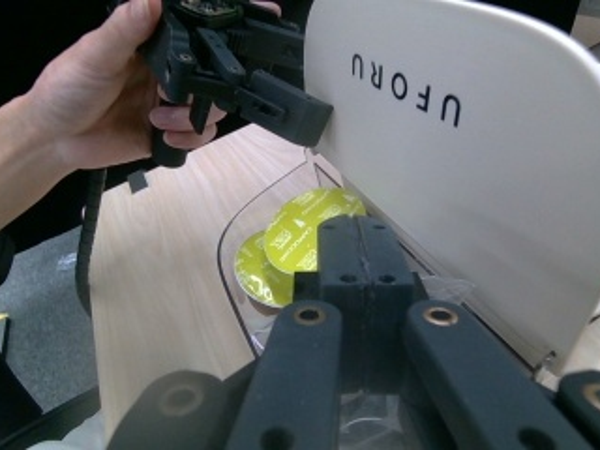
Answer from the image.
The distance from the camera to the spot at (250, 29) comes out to twenty-four centimetres.
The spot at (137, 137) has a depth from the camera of twenty-eight centimetres.
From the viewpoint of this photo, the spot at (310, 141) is twenty centimetres away.
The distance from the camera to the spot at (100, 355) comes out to thirty-three centimetres.
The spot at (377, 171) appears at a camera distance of seventeen centimetres.
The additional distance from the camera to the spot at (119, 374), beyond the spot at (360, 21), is sixteen centimetres.
